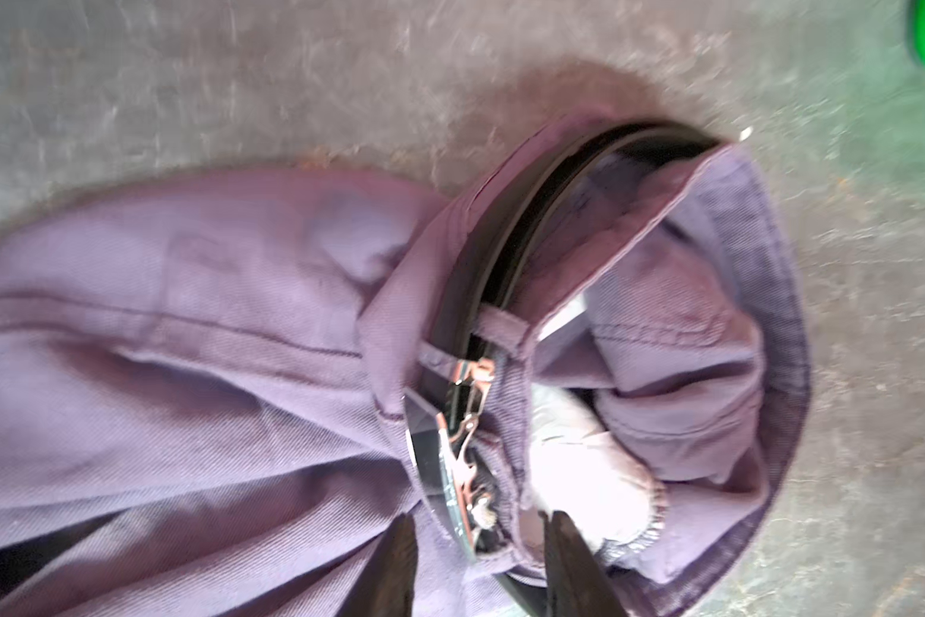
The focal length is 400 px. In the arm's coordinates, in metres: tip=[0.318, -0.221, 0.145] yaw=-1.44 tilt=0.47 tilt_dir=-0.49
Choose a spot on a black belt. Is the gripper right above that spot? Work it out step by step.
Black belt: pixel (447, 404)
Going straight down, the gripper lands at: (436, 430)
Error right in the image ≈ 0.005 m
Error up in the image ≈ 0.009 m
Image right, in the arm's axes = (cos(yaw), sin(yaw)) = (cos(-1.44), sin(-1.44)) = (0.130, -0.991)
Image up, in the arm's axes = (-sin(yaw), cos(yaw)) = (0.991, 0.130)
Move = error right * image right + error up * image up = 0.005 * (0.130, -0.991) + 0.009 * (0.991, 0.130) = (0.010, -0.004) m
New position = tip + move = (0.318, -0.221) + (0.010, -0.004) = (0.328, -0.225) m
Length of the move = sqrt(0.010^2 + (-0.004)^2) = 0.011 m
Lined up (within 0.02 m)? 0.011 < 0.02, so yes
